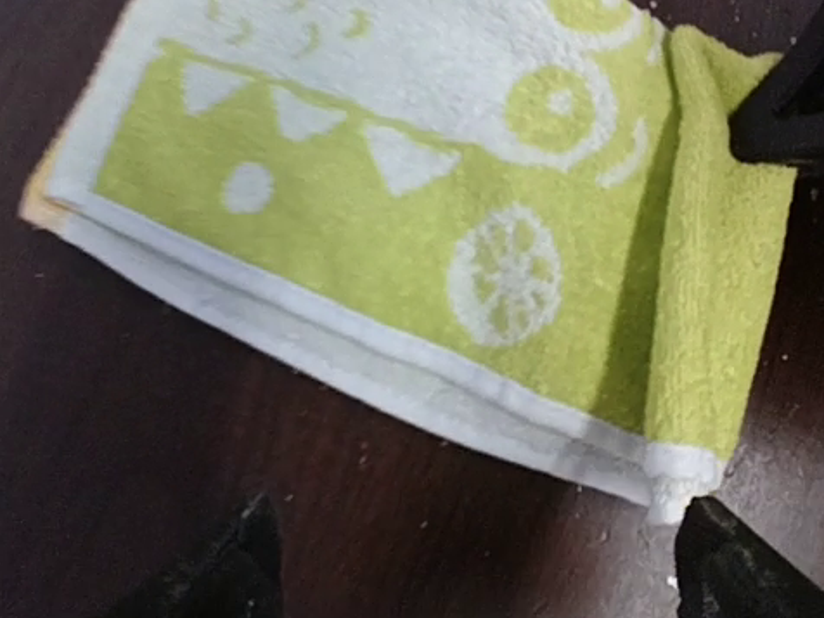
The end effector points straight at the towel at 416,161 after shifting 1.7 centimeters left and 4.0 centimeters up.
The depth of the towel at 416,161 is 15.5 centimeters.
